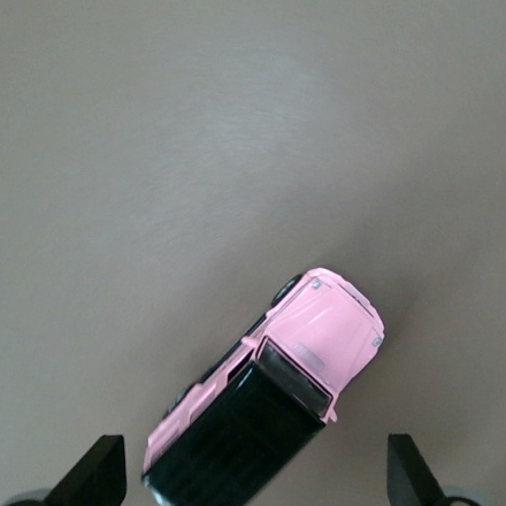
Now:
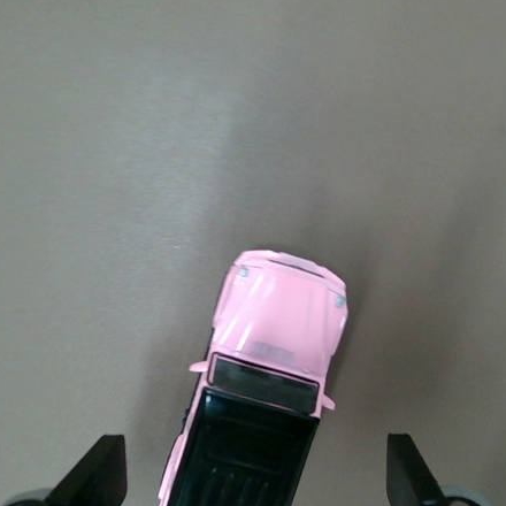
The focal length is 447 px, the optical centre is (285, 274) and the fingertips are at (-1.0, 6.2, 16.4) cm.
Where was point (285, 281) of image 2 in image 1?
[344, 306]
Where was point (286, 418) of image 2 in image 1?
[301, 411]
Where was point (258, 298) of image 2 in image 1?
[317, 309]
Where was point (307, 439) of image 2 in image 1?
[310, 434]
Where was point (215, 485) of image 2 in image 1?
[224, 438]
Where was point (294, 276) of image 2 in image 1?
[352, 306]
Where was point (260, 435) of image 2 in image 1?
[276, 415]
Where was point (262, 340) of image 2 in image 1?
[305, 344]
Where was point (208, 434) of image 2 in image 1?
[239, 395]
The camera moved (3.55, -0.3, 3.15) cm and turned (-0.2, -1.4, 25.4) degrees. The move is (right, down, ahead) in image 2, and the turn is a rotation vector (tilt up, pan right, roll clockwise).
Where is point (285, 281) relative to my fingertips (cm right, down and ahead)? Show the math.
Match in image 1: (344, 306)
Lens distortion: small
Corrected for the turn = (344, 306) rotated by (0.2, 1.4, -25.4) degrees = (363, 274)
Shift in x = 363 − 285 = 78 px
Pixels from centre = 363 − 285 = 78 px
Depth = (focal length × move right − pixels from centre × move ahead) ÷ shift = (447 × 3.55 − 78 × 3.15) ÷ 78 = (1586.85 − 245.7) ÷ 78 = 1341.15 ÷ 78 = 17.2 cm
Right of the camera = (x − centre x) × depth ÷ focal length = (285 − 285) × 17.2 ÷ 447 = 0.0 cm
Down from the camera = (y − centre y) × depth ÷ focal length = (281 − 274) × 17.2 ÷ 447 = 0.3 cm
Offset = (right, down, depth) − fingertips = (0.0, 0.3, 17.2) − (-1.0, 6.2, 16.4) = (1.0, -5.9, 0.8) cm
If I closed now, would that point be between the fingertips? no
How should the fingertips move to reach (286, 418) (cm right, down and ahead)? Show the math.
Match in image 1: (301, 411)
Lens distortion: small
Corrected for the turn = (301, 411) rotated by (0.2, 1.4, -25.4) degrees = (369, 387)
Shift in x = 369 − 286 = 83 px
Pixels from centre = 369 − 285 = 84 px
Depth = (focal length × move right − pixels from centre × move ahead) ÷ shift = (447 × 3.55 − 84 × 3.15) ÷ 83 = (1586.85 − 264.6) ÷ 83 = 1322.25 ÷ 83 = 15.9 cm
Right of the camera = (x − centre x) × depth ÷ focal length = (286 − 285) × 15.9 ÷ 447 = 0.0 cm
Down from the camera = (y − centre y) × depth ÷ focal length = (418 − 274) × 15.9 ÷ 447 = 5.1 cm
Offset = (right, down, depth) − fingertips = (0.0, 5.1, 15.9) − (-1.0, 6.2, 16.4) = (1.0, -1.1, -0.5) cm
If I closed now, would that point be between the fingertips? maybe
